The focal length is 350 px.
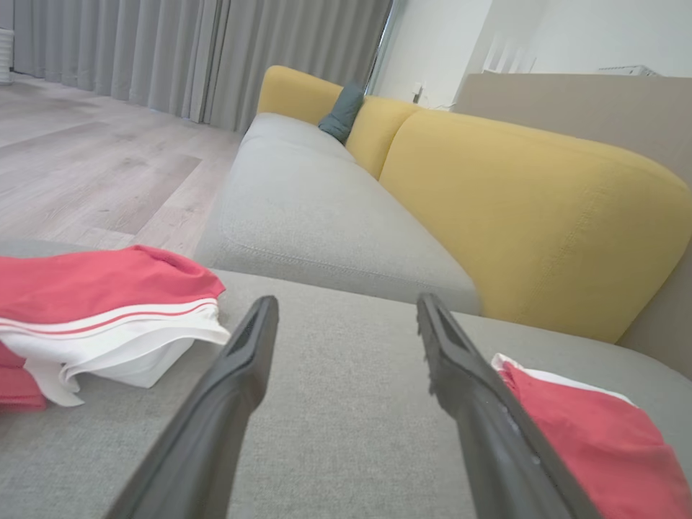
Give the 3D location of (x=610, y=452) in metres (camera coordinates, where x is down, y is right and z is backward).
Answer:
(0.136, 0.187, -0.236)

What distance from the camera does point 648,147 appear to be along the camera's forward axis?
832mm

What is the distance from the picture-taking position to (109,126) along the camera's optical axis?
223.4cm

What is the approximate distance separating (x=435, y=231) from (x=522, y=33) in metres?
1.33

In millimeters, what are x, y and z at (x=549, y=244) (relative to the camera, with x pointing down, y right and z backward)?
(-29, 382, -657)

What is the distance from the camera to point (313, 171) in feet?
3.52

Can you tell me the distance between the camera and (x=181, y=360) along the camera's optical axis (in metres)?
0.26

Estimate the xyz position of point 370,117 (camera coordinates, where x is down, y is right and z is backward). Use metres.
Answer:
(-0.786, 0.139, -1.978)

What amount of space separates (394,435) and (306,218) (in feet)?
1.65

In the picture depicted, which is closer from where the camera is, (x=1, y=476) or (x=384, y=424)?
(x=1, y=476)

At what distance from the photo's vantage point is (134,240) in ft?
3.63

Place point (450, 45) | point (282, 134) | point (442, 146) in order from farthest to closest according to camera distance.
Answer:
point (450, 45), point (282, 134), point (442, 146)

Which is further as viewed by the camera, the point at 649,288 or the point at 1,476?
the point at 649,288

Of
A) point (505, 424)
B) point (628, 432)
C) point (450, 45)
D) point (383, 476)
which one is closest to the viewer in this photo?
point (505, 424)

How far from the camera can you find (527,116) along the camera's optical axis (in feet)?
4.17

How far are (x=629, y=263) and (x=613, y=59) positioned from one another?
1075 millimetres

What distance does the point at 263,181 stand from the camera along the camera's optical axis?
0.85m

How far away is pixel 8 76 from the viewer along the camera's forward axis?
7.911 ft

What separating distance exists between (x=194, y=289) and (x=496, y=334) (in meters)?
0.38

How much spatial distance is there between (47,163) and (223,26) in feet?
7.59

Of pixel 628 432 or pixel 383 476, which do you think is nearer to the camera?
pixel 383 476

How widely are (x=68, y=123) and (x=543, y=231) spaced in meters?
2.52

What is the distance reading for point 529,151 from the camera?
781 mm
